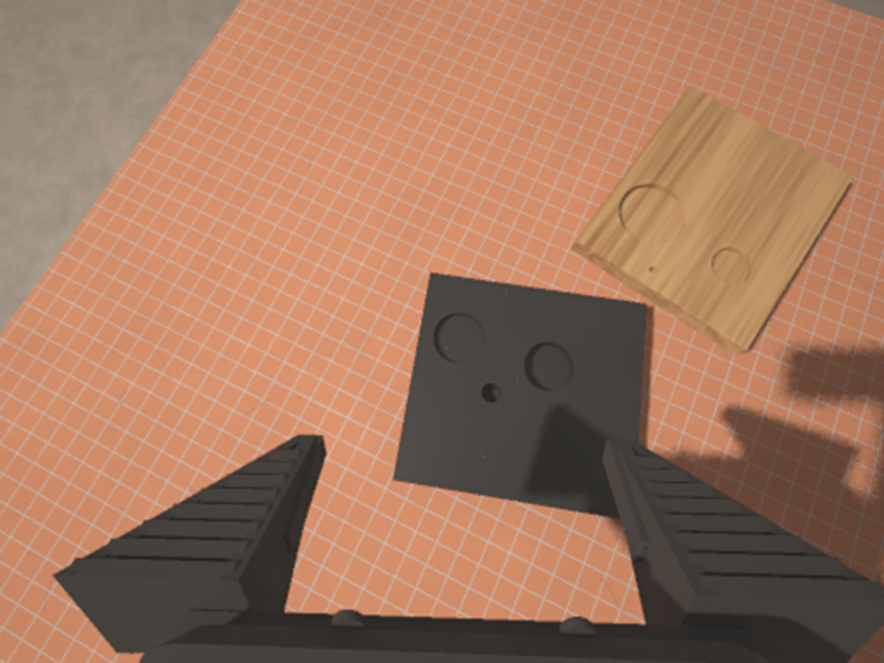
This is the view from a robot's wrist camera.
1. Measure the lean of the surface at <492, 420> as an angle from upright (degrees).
90
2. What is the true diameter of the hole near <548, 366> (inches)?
1
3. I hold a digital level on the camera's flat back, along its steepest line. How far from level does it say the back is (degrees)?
15
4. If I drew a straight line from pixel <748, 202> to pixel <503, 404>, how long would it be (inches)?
7
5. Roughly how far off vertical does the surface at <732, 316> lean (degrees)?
90
